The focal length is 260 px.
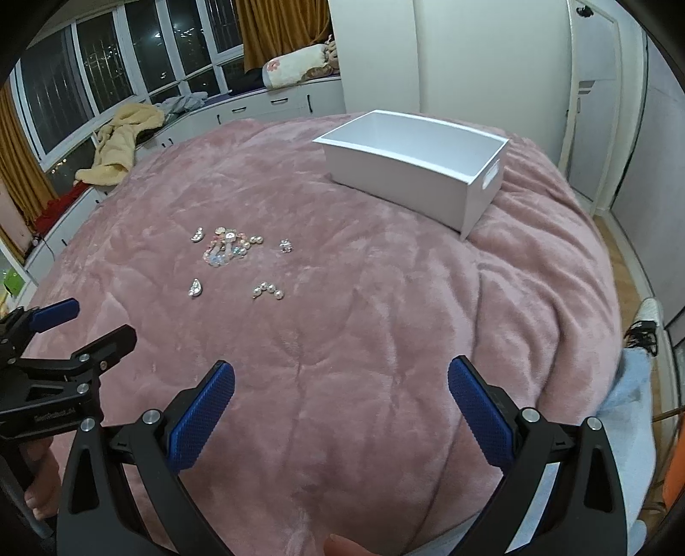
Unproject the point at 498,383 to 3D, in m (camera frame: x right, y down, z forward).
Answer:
(0.145, 0.093, 0.200)

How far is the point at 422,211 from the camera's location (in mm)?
373

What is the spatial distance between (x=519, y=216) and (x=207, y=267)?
49.9 cm

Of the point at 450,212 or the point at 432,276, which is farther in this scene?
the point at 450,212

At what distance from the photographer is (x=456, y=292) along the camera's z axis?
28.5 cm

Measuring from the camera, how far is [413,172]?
0.32 metres

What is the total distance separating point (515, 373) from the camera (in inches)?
7.78

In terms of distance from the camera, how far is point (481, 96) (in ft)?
3.09

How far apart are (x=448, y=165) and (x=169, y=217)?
22.96 inches

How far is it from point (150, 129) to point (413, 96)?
6.026ft

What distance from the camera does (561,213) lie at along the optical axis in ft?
1.00

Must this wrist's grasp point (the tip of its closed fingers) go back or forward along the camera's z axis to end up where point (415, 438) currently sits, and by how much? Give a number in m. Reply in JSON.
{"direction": "forward", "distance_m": 0.073}

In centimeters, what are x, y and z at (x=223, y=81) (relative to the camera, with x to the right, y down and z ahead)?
(-117.5, -201.7, 184.0)

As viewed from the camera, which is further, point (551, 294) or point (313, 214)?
point (313, 214)

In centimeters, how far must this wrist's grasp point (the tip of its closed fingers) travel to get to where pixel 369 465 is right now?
14.6

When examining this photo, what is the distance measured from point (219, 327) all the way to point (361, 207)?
27.9 centimetres

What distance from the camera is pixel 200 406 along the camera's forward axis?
0.243 feet

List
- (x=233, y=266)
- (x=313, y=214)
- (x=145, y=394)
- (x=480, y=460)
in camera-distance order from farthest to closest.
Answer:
(x=313, y=214) → (x=233, y=266) → (x=145, y=394) → (x=480, y=460)

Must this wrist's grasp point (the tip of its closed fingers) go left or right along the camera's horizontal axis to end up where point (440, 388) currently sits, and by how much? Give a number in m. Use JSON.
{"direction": "right", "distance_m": 0.093}

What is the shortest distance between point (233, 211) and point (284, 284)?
0.752ft

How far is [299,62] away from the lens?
1180 mm

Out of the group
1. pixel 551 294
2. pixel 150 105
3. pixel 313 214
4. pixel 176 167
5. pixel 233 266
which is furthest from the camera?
pixel 150 105

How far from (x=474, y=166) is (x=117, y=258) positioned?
0.74m

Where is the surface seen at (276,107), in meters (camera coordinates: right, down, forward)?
(-0.452, -1.223, 1.493)

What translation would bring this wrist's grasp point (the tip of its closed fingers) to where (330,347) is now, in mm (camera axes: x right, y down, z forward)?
(-13, 32, 147)

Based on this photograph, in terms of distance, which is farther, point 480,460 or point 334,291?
point 334,291

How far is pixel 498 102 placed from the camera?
3.037ft
